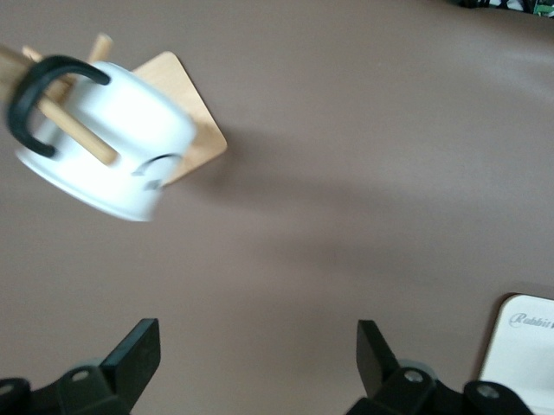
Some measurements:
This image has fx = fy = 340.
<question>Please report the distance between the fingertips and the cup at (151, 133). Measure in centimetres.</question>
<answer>15.4 cm</answer>
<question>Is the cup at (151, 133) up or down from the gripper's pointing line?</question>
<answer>up</answer>
